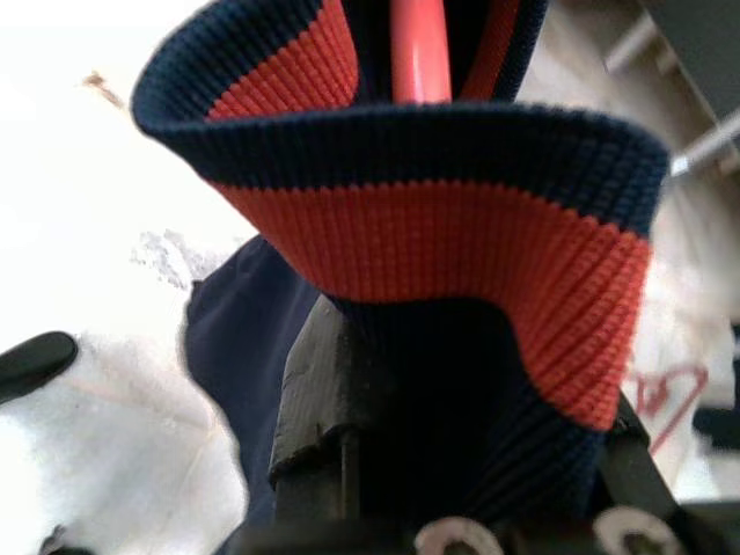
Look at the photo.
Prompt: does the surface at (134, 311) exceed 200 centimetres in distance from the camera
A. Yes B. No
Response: B

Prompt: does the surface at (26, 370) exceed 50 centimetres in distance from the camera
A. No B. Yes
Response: B

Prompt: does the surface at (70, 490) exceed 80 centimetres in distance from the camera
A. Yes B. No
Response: B

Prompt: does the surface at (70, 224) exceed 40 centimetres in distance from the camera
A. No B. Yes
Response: B

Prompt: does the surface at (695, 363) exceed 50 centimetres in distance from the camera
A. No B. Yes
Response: B

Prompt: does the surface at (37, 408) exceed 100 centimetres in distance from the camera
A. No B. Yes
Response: A

